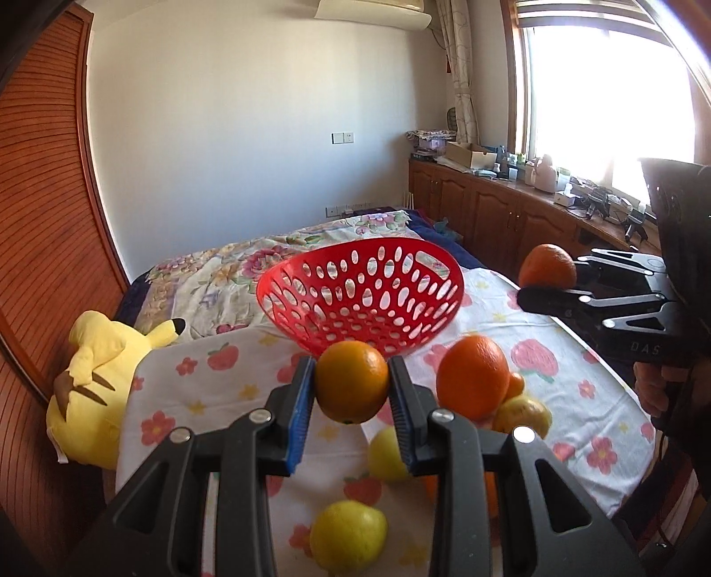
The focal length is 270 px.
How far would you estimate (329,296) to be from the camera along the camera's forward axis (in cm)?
41.6

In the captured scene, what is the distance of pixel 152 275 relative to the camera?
1.038m

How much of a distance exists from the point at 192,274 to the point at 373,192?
1.653 meters

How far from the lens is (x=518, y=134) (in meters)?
1.429

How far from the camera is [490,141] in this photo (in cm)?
166.0

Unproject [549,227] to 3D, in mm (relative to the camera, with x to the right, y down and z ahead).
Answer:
(1021, -347, 1111)

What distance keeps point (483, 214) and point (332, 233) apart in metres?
0.993

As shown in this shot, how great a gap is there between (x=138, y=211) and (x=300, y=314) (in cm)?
205.0

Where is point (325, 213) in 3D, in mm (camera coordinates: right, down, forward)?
(-221, -662, 2161)

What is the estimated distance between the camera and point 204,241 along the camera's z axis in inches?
74.49

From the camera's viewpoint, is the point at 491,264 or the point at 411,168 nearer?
the point at 491,264

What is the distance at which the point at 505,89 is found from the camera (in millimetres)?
1306

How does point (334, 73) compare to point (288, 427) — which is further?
point (334, 73)

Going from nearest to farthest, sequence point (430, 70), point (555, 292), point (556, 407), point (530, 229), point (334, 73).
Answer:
point (555, 292), point (556, 407), point (530, 229), point (334, 73), point (430, 70)

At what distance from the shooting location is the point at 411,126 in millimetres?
1955

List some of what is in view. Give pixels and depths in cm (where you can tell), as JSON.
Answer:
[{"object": "large bright orange", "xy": [472, 376], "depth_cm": 22.8}, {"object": "flowered cloth", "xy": [213, 400], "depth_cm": 28.7}, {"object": "yellow pear", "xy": [348, 535]}, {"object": "yellow plush toy", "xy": [89, 391]}, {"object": "wooden slatted wardrobe", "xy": [40, 200]}, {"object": "small mandarin", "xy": [516, 385], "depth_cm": 25.7}]

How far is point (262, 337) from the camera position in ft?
1.245

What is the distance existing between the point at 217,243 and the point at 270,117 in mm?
1048
